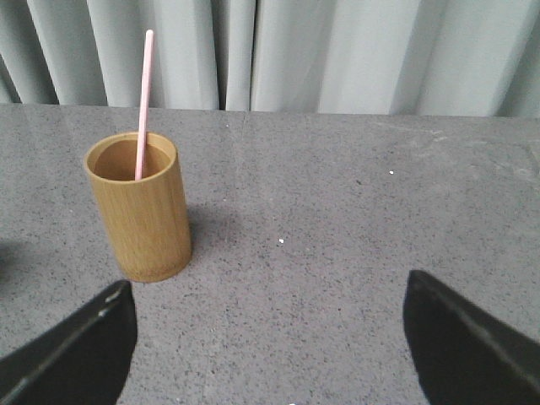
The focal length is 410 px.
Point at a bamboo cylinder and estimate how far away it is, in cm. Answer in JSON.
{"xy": [143, 213], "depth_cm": 35.7}
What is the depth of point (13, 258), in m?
0.441
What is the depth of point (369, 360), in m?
0.360
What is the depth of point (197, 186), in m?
0.543
